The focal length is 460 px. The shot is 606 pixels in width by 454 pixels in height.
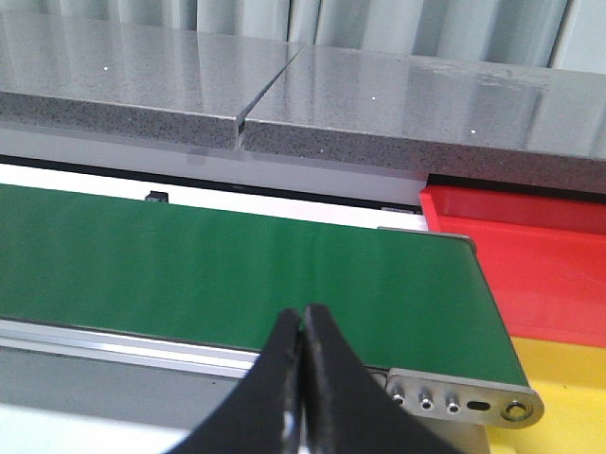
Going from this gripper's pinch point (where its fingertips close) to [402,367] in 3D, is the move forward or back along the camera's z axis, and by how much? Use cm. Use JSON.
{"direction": "forward", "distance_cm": 13.1}

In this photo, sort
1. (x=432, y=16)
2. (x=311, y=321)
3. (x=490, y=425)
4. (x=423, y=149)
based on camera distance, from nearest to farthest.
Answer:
(x=311, y=321), (x=490, y=425), (x=423, y=149), (x=432, y=16)

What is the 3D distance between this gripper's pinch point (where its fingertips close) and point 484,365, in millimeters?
172

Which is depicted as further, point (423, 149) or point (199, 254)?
point (423, 149)

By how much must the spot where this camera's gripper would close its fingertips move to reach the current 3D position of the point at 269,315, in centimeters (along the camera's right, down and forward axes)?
(-2.3, 2.7, 16.0)

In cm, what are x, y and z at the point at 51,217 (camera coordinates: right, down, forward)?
(-19.4, 0.0, 35.6)

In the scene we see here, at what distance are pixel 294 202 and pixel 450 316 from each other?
0.985 feet

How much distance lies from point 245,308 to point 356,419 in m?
0.219

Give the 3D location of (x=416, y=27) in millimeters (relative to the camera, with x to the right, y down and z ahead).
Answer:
(258, -442, 1091)

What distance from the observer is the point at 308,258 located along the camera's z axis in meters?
0.333

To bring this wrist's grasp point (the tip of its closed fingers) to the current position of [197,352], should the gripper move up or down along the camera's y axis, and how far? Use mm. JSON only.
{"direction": "down", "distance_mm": 42}

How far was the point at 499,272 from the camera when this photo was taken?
1.496 feet

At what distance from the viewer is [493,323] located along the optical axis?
283 millimetres

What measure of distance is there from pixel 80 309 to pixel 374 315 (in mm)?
173

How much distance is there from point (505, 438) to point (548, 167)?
1.032 feet

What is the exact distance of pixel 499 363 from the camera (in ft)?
0.834

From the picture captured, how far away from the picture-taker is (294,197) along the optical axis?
1.886ft

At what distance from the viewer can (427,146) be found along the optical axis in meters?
0.509

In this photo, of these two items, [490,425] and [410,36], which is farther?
[410,36]

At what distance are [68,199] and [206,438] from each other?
0.369 metres

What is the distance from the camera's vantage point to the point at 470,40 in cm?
108.4

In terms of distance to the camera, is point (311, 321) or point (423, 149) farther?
point (423, 149)

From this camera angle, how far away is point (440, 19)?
3.581ft

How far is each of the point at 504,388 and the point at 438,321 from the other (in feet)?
0.178

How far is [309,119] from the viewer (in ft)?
1.773

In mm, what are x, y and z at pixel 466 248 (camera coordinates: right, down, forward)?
(124, 24, 360)

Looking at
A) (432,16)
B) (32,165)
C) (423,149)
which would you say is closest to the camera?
(423,149)
